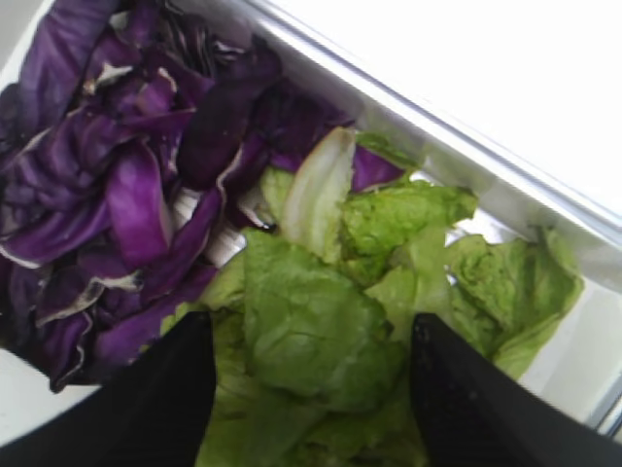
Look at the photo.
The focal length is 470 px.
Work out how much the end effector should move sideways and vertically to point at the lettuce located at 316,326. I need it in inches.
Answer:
Right by 0.0 inches, up by 0.2 inches
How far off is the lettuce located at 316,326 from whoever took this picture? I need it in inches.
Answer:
Around 4.8 inches
